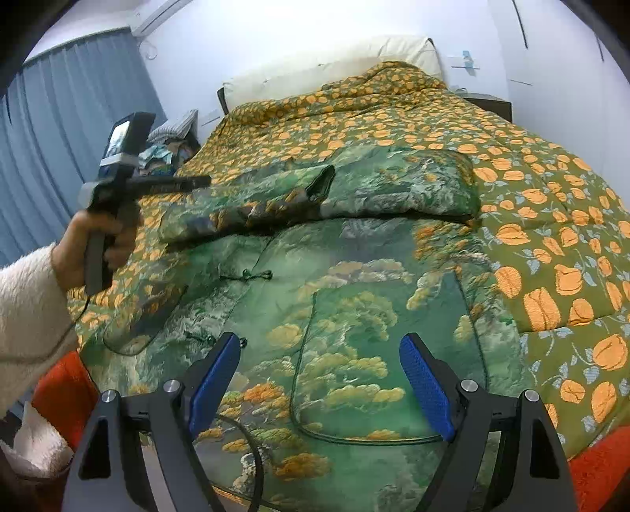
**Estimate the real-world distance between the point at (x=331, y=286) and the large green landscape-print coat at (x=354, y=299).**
3.3 centimetres

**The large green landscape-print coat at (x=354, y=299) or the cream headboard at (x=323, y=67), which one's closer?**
the large green landscape-print coat

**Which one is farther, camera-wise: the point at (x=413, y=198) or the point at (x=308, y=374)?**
the point at (x=413, y=198)

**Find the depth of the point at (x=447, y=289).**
18.7 centimetres

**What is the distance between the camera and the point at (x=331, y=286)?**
23.8 centimetres

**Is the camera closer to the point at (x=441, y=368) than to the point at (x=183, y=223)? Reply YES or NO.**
YES

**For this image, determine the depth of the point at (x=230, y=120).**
147.5 centimetres

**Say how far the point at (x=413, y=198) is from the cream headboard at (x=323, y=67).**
166.9 centimetres

